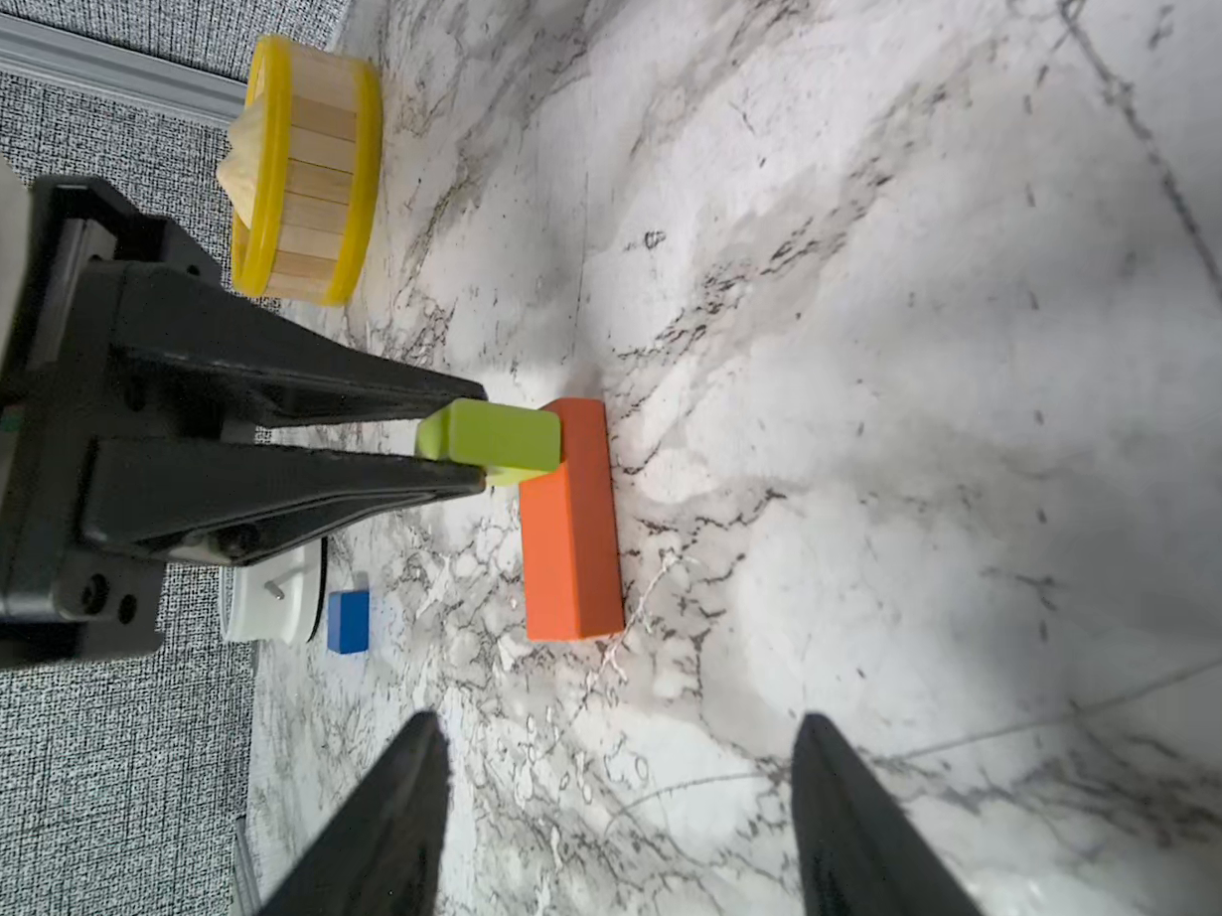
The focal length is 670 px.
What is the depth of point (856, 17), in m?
0.130
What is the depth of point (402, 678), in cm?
31.7
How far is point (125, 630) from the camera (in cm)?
15.6
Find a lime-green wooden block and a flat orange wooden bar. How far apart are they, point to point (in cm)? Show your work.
Lime-green wooden block: pixel (515, 433), depth ≈ 17.1 cm
Flat orange wooden bar: pixel (571, 537), depth ≈ 17.5 cm
Offset across the image ≈ 3.0 cm
Depth offset = 17.5 - 17.1 = 0.4 cm
Total distance = sqrt(offset across the image^2 + depth offset^2) = sqrt(3.0^2 + 0.4^2) = 3.0 cm
